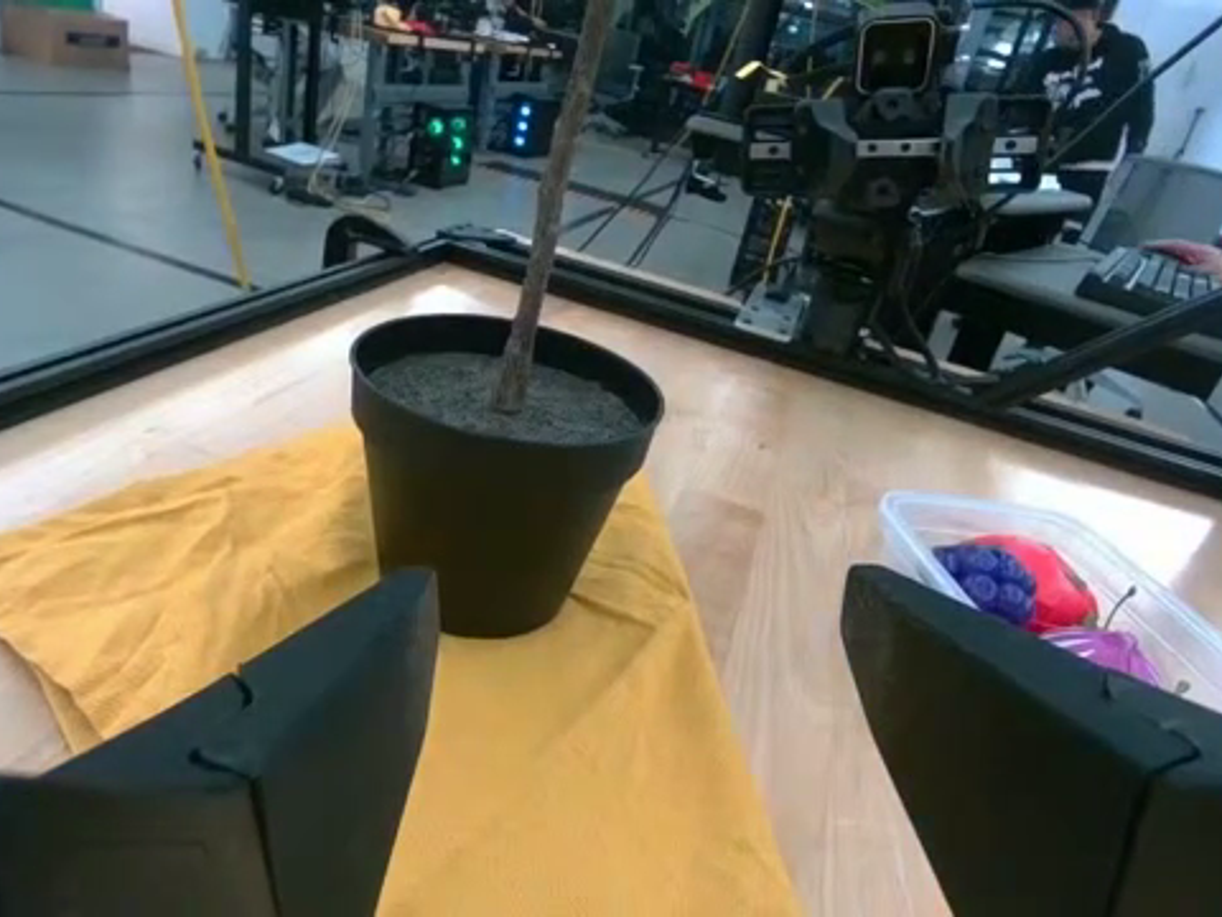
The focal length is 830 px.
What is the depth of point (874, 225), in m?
0.657
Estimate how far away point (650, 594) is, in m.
0.363
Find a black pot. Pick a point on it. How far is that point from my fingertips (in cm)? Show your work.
Where the fingertips would meet: pixel (651, 610), depth ~ 11.0 cm
Black pot: pixel (492, 505), depth ~ 28.0 cm
Ahead = object depth - fingertip depth = 28.0 - 11.0 = 17.0 cm
Right of the fingertips ~ -3.8 cm
Down from the fingertips ~ -0.6 cm
Distance = sqrt(ahead**2 + right**2 + down**2) = sqrt(17.0**2 + (-3.8)**2 + (-0.6)**2) = 17.4 cm
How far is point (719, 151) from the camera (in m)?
1.172
